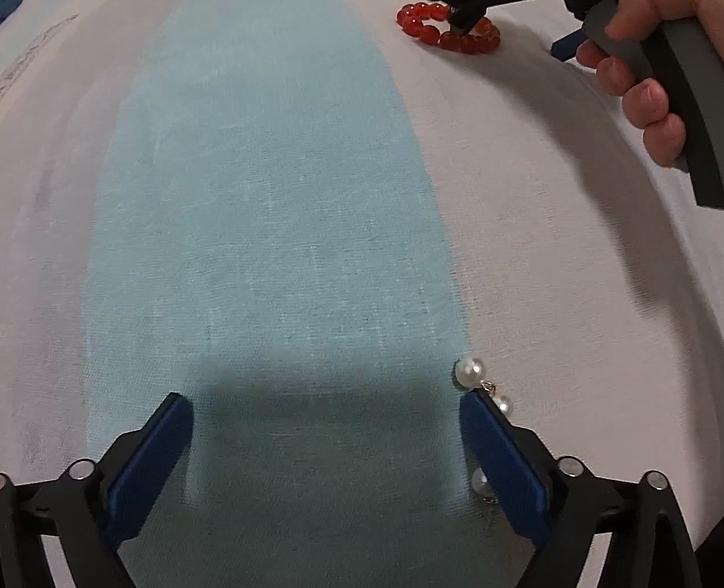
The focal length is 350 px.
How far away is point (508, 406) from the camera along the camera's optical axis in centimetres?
10.4

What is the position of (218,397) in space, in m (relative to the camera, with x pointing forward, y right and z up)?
(0.099, -0.044, -0.032)

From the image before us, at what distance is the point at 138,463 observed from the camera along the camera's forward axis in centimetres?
6.6

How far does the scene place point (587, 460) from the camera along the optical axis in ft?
0.326

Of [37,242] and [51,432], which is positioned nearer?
[51,432]

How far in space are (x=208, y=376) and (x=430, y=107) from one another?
0.485ft

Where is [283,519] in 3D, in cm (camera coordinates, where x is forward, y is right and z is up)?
(8.8, -2.2, -6.8)

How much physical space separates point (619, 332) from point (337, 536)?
0.131m

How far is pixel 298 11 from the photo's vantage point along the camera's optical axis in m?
0.187

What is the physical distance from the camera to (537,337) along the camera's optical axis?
114 mm

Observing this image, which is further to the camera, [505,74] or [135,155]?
[505,74]

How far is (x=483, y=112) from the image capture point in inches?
5.97

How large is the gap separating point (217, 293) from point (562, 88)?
0.233 meters

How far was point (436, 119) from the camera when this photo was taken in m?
0.145

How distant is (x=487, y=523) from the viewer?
3.59 inches

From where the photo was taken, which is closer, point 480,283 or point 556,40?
point 480,283

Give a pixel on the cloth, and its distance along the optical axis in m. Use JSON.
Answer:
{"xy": [271, 185], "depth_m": 0.126}

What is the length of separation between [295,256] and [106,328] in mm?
75
